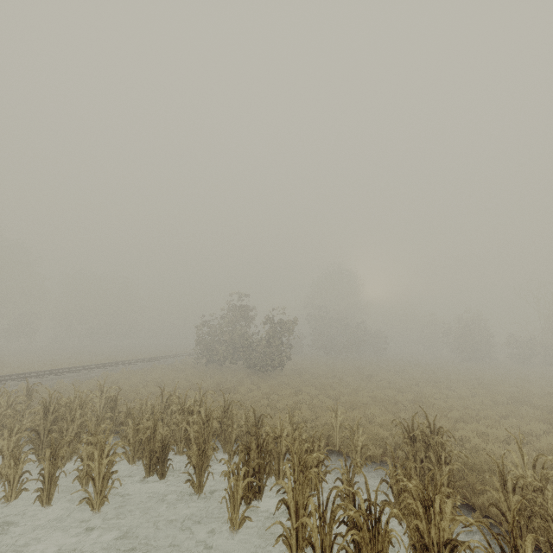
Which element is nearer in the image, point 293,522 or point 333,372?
point 293,522

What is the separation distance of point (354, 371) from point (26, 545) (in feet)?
72.5

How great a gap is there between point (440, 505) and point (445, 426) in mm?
7061

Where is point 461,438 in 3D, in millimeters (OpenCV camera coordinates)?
(6625, 5791, 9883)

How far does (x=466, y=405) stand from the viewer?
13719 millimetres

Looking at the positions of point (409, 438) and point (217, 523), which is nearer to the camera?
point (217, 523)

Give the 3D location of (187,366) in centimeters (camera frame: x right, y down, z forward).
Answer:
(-851, 859, 2631)

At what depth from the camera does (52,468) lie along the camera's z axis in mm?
6234

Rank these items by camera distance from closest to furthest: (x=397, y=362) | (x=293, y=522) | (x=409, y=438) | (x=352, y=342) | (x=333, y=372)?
(x=293, y=522) < (x=409, y=438) < (x=333, y=372) < (x=397, y=362) < (x=352, y=342)

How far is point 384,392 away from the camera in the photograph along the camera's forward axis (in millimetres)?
16125

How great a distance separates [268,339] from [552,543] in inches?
720

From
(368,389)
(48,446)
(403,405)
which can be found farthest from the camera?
(368,389)

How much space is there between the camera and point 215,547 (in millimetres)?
5316

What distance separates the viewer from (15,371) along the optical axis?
21734 mm

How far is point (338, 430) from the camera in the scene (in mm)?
9250

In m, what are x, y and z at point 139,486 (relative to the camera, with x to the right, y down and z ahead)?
(-3.57, 5.46, 7.20)

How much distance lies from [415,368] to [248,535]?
1087 inches

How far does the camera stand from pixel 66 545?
17.4 feet

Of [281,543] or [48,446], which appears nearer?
[281,543]

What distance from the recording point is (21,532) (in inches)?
220
